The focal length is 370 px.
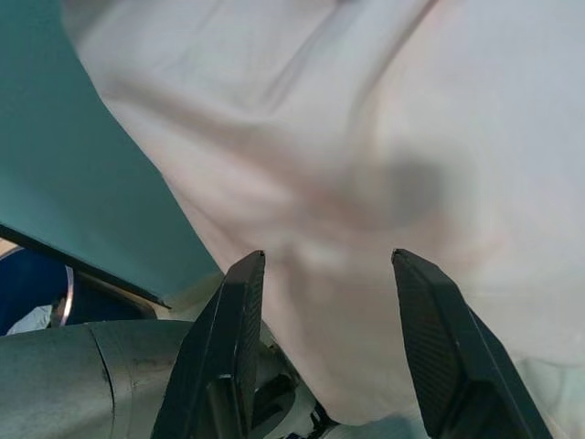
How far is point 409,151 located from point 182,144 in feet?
0.304

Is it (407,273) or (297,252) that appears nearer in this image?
(407,273)

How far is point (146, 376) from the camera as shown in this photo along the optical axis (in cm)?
24.2

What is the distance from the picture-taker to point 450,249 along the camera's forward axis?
0.143 metres

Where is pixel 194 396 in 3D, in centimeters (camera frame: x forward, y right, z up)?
(6.4, -1.8, -3.3)

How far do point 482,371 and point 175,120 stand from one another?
134 millimetres

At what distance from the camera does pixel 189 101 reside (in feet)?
0.468

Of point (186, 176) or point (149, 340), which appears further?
point (149, 340)

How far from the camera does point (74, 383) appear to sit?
21.1 centimetres

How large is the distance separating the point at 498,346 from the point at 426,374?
0.018 meters

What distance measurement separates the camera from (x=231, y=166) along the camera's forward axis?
151mm

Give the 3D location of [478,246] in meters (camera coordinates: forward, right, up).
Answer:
(0.143, 0.073, -0.013)

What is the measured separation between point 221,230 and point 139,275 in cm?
80.2

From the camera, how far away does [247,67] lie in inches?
5.44

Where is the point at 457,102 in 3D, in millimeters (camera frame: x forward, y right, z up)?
(142, 64, 43)

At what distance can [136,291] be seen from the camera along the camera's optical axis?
0.912 meters

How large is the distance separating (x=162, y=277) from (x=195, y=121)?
0.837 metres

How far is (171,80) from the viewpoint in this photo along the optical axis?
14.3 centimetres

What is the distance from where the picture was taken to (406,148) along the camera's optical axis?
0.142 meters

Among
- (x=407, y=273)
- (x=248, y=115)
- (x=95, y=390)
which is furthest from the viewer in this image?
(x=95, y=390)

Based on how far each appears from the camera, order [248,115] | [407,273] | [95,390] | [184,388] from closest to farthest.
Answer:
[184,388], [407,273], [248,115], [95,390]

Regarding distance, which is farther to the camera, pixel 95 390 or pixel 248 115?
pixel 95 390
